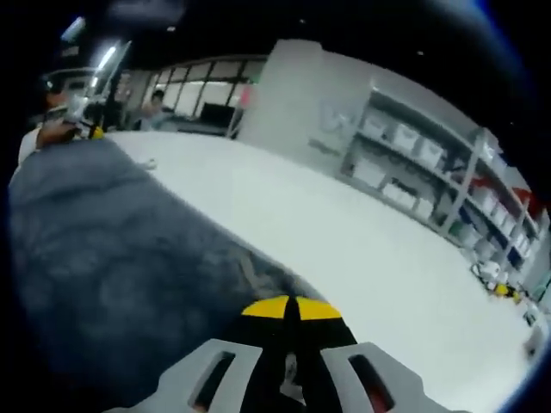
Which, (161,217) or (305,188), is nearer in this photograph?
(161,217)

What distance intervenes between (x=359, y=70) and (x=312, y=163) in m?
1.725

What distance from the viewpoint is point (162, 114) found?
1.731m

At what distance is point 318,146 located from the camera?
100.17 inches

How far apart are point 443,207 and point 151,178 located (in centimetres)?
319.1

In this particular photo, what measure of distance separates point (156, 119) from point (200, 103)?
2.214 metres

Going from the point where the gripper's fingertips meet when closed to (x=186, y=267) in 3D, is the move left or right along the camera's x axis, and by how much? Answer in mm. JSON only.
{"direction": "left", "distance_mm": 82}

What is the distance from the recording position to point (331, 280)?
0.165m

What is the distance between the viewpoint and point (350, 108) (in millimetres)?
2232

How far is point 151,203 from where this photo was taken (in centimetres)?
15.8

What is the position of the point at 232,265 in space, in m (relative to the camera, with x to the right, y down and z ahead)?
(-0.041, 0.039, 0.131)

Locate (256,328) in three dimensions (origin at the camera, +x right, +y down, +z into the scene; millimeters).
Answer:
(-14, 52, 71)

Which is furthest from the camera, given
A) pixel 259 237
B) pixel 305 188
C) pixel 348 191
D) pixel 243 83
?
pixel 243 83

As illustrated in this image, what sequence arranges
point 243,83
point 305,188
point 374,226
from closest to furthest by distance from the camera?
point 374,226, point 305,188, point 243,83

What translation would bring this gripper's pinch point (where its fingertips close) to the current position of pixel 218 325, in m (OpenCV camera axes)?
(-0.051, 0.009, -0.041)

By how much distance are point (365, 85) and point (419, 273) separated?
286.7 centimetres

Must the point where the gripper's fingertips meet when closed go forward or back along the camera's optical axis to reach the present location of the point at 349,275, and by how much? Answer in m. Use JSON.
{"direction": "forward", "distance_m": 0.054}

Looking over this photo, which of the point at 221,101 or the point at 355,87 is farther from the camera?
the point at 221,101

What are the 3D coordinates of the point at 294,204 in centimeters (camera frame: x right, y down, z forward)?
(1.4, -1.8, 32.6)

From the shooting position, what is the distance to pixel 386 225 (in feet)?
1.431

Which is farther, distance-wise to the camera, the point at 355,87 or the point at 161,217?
the point at 355,87

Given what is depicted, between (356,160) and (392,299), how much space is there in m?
2.210

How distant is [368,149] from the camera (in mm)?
2309

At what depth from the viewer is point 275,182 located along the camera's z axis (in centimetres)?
41.5

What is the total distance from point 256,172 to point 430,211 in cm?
244.6

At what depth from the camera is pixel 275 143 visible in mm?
2692

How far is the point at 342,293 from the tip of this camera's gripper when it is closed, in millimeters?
49
